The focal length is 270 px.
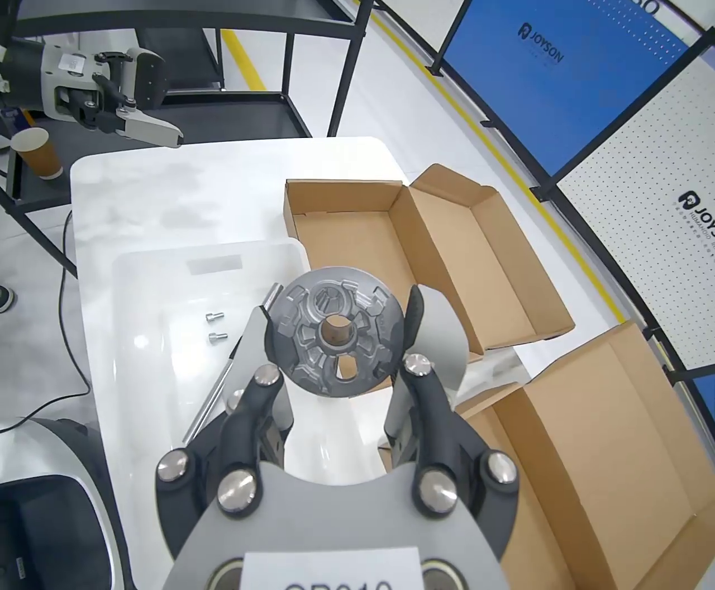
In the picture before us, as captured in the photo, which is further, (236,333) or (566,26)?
(566,26)

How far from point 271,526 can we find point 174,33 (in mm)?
2293

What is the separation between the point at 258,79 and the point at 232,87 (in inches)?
8.05

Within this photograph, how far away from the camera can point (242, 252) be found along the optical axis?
0.318m

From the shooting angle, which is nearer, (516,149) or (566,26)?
(566,26)

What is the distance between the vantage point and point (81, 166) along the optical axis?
39.8 centimetres

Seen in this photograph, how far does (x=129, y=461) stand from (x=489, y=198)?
712mm

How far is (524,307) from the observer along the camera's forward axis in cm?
50.0

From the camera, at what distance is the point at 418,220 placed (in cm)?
46.2

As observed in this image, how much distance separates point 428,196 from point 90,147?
89.8 cm

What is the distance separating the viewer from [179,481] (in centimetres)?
6.3

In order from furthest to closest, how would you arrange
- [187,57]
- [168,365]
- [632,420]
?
[187,57] > [632,420] > [168,365]

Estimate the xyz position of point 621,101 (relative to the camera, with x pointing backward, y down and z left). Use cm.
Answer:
(-139.4, -111.4, -159.1)

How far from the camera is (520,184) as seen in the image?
195.5 centimetres

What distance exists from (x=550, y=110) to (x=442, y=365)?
8.160 feet

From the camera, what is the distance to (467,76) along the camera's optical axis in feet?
7.120

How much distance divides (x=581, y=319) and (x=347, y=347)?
1.888 m

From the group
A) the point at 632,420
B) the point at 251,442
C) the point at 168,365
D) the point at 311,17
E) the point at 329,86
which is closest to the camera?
the point at 251,442

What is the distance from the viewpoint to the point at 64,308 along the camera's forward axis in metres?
0.839

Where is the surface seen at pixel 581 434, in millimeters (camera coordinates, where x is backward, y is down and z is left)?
(-354, 203, -322)

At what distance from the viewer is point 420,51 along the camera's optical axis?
2.515m

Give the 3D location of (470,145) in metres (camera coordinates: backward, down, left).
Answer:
(-1.991, -1.105, -0.903)
